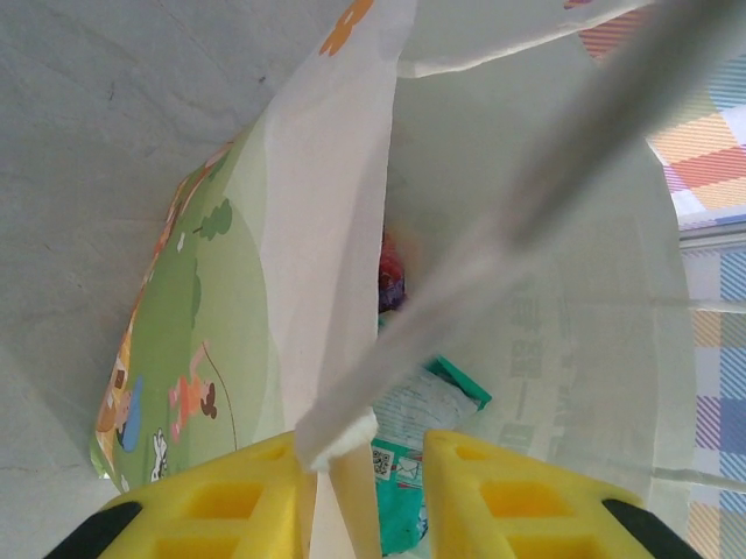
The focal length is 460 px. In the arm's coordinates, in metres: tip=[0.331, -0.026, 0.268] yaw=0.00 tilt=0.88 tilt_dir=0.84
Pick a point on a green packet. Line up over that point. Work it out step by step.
Green packet: pixel (438, 396)
Where the gripper would land: (115, 387)
Gap right in the image ≈ 0.112 m
Gap up in the image ≈ -0.001 m
Image right, in the arm's axes = (cos(yaw), sin(yaw)) = (cos(0.00), sin(0.00)) = (1.000, 0.000)
Image up, in the arm's axes = (-sin(yaw), cos(yaw)) = (0.000, 1.000)
Move = gap right × image right + gap up × image up = 0.112 × (1.000, 0.000) + (-0.001) × (0.000, 1.000) = (0.112, -0.001) m
Goal = tip + move = (0.331, -0.026) + (0.112, -0.001) = (0.443, -0.027) m
Length of the move = √(0.112² + (-0.001)²) = 0.112 m
Lined up before the move (within 0.02 m)? 0.112 ≥ 0.02, so no
